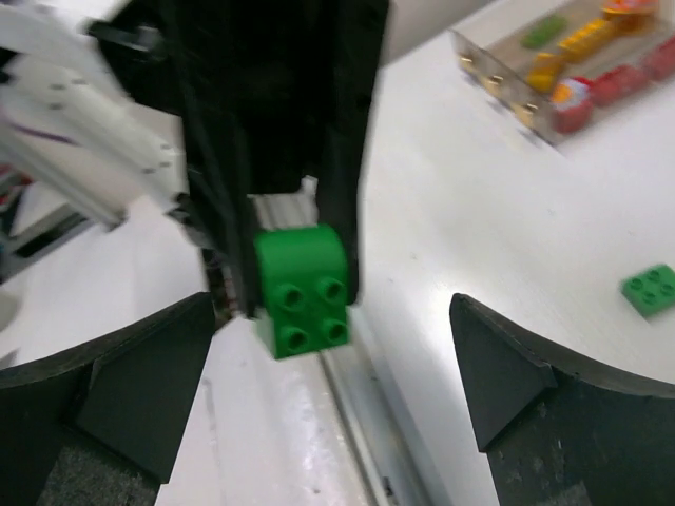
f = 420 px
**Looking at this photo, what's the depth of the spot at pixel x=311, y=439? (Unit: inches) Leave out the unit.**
16.6

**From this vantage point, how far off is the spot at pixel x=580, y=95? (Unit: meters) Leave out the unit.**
0.482

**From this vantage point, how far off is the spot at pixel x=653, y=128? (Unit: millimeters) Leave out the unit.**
464

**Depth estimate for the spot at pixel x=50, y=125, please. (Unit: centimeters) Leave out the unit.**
41.1

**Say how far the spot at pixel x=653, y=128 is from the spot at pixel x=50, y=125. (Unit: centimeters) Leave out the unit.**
64.8

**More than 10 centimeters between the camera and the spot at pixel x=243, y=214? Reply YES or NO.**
YES

